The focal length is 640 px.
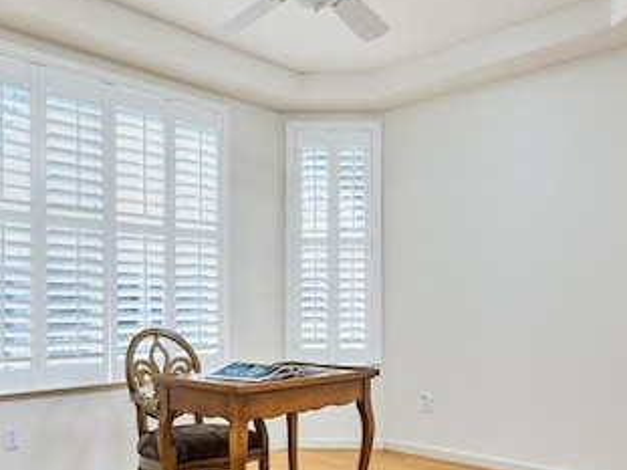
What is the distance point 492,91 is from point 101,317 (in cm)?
294

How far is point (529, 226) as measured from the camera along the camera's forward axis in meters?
4.27

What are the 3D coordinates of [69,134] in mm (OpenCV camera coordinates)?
(-1377, -561, 3558)

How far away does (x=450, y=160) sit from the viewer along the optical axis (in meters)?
4.67

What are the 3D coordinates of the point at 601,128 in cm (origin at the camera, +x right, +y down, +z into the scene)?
(168, -61, 403)

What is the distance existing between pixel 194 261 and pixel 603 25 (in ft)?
8.90

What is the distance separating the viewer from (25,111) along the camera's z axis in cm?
337

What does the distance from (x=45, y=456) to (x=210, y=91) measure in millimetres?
2588

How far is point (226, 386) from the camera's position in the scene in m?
2.32

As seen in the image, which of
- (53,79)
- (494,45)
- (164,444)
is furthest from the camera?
(494,45)

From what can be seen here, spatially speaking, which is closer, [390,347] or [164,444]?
[164,444]

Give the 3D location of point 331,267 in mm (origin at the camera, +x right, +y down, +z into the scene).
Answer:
(126, 254, 4833)

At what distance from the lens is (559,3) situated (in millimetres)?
3834

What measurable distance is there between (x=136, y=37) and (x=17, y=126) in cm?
86

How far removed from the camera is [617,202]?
394 centimetres

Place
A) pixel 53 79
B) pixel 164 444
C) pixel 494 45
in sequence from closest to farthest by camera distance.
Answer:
pixel 164 444, pixel 53 79, pixel 494 45

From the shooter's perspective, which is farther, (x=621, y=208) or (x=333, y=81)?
(x=333, y=81)

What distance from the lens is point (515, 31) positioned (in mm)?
4098

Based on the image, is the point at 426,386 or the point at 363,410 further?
the point at 426,386

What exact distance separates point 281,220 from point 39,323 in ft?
6.74

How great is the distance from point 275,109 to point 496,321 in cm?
221

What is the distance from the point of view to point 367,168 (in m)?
4.95

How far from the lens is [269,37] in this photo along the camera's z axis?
13.6ft
